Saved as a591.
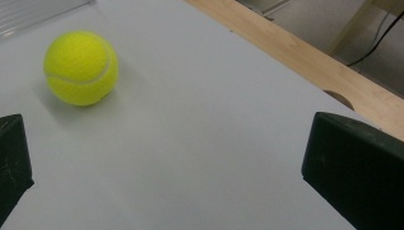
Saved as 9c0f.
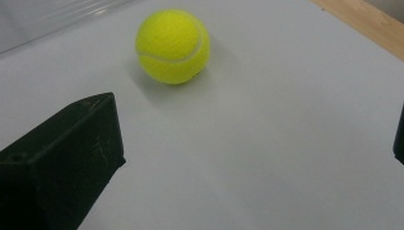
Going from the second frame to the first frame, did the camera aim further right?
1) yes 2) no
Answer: 1
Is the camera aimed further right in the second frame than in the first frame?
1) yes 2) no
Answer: 2
